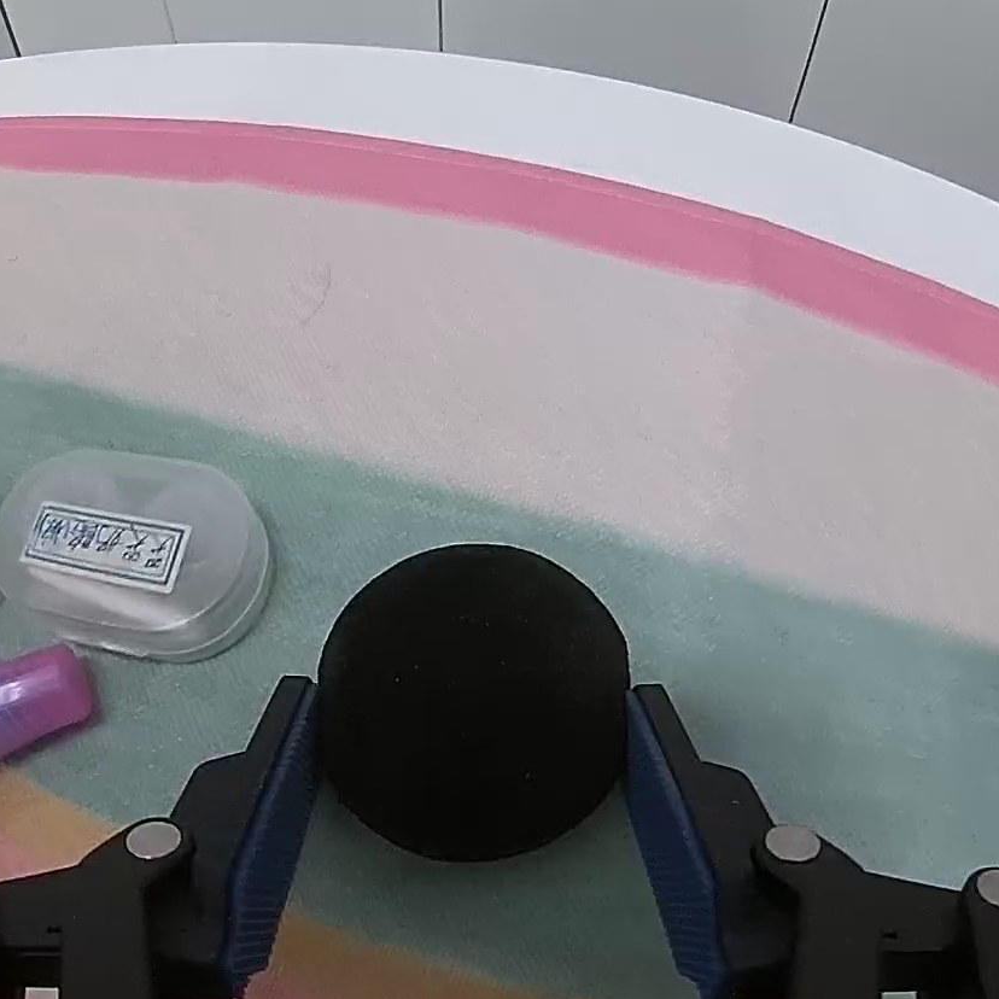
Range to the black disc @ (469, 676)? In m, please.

I'd estimate 0.12 metres.

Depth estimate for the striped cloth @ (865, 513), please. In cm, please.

Approximately 15 centimetres.

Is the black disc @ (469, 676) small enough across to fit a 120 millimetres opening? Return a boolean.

true

